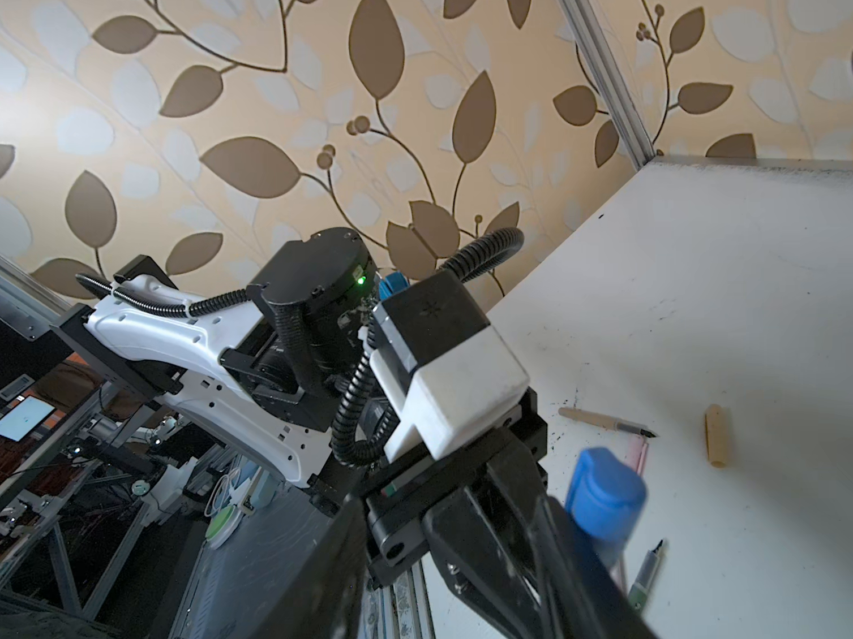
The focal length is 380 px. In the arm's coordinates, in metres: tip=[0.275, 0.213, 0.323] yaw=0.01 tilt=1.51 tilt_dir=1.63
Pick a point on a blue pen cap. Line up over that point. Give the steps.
Blue pen cap: pixel (598, 471)
Spot straight below the gripper: below the image
Offset right in the image ≈ 0.040 m
Offset up in the image ≈ -0.009 m, ignoring height (the point only appears above the landing spot because of the viewpoint)
Image right, in the arm's axes = (cos(yaw), sin(yaw)) = (cos(0.01), sin(0.01)) = (1.000, 0.010)
Image up, in the arm's axes = (-sin(yaw), cos(yaw)) = (-0.010, 1.000)
Move = offset right · image right + offset up · image up = 0.040 · (1.000, 0.010) + (-0.009) · (-0.010, 1.000) = (0.040, -0.009) m
New position = tip + move = (0.275, 0.213) + (0.040, -0.009) = (0.315, 0.204) m
Length of the move = √(0.040² + (-0.009)²) = 0.041 m
Already lined up (within 0.02 m)? 0.041 ≥ 0.02, so no
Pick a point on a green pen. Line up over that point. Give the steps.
Green pen: pixel (639, 589)
Spot straight below the gripper: below the image
Offset right in the image ≈ -0.024 m
Offset up in the image ≈ 0.101 m
Image right, in the arm's axes = (cos(yaw), sin(yaw)) = (cos(0.01), sin(0.01)) = (1.000, 0.010)
Image up, in the arm's axes = (-sin(yaw), cos(yaw)) = (-0.010, 1.000)
Move = offset right · image right + offset up · image up = -0.024 · (1.000, 0.010) + 0.101 · (-0.010, 1.000) = (-0.025, 0.101) m
New position = tip + move = (0.275, 0.213) + (-0.025, 0.101) = (0.250, 0.314) m
Length of the move = √((-0.025)² + 0.101²) = 0.104 m
Already lined up (within 0.02 m)? 0.104 ≥ 0.02, so no
